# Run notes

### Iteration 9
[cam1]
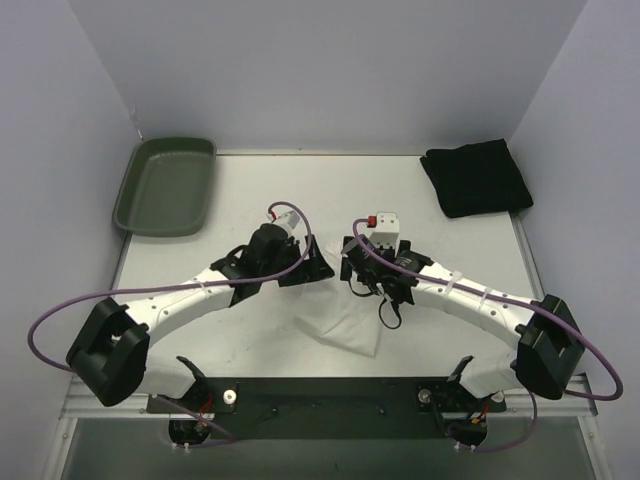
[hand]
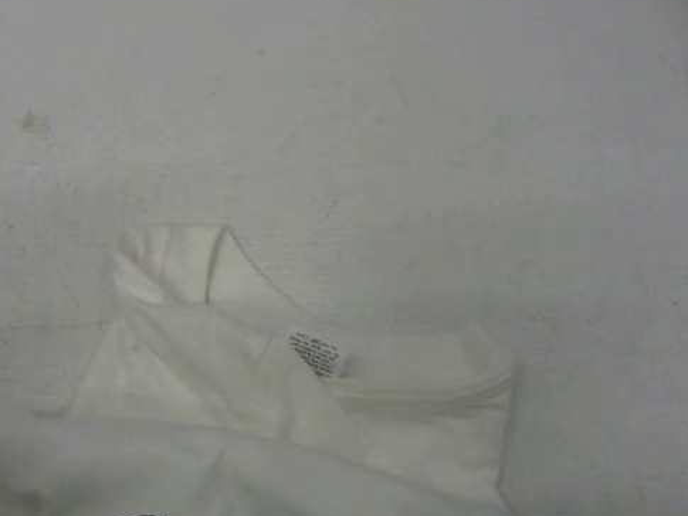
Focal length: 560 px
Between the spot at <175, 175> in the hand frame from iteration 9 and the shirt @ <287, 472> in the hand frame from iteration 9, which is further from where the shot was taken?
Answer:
spot at <175, 175> in the hand frame from iteration 9
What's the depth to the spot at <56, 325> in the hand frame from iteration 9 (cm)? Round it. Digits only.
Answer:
27

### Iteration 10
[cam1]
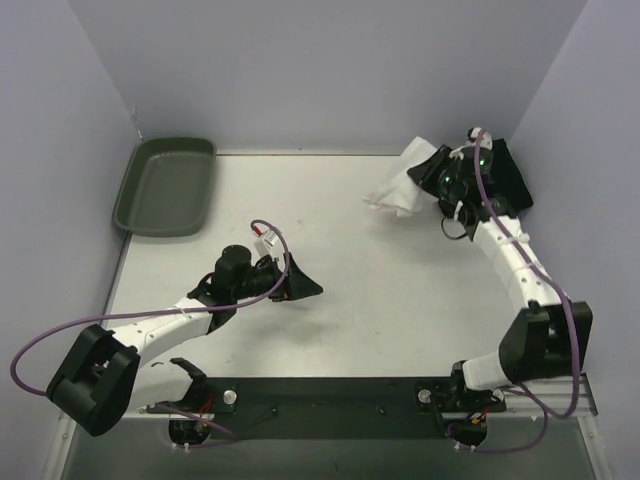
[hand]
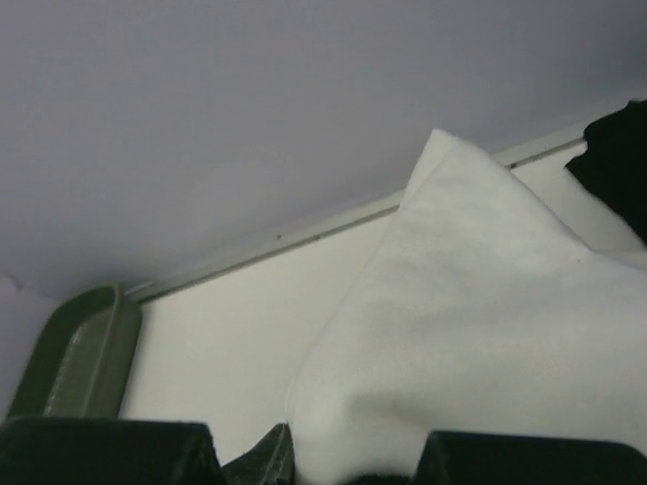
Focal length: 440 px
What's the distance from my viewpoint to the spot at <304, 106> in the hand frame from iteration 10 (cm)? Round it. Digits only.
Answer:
46
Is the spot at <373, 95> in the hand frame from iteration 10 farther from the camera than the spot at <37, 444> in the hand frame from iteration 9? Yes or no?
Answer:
Yes.
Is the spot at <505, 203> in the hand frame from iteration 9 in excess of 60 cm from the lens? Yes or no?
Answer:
No.
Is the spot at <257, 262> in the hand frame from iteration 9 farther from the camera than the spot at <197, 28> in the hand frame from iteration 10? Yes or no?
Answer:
No.
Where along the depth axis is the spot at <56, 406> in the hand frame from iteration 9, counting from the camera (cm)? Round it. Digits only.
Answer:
25
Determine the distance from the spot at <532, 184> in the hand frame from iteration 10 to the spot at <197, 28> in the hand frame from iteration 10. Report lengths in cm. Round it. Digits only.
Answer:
33
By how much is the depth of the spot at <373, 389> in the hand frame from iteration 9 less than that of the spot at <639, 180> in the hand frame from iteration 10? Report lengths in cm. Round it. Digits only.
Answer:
8
